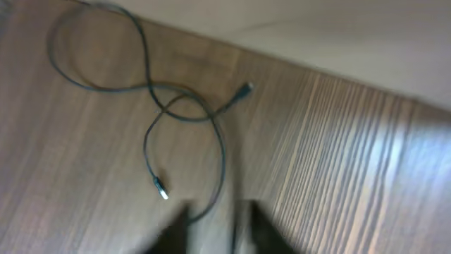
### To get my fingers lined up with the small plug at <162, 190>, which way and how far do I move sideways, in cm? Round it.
left 9 centimeters

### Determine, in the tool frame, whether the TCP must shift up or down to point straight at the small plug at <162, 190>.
down

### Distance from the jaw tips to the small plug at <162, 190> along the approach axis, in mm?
around 197 millimeters

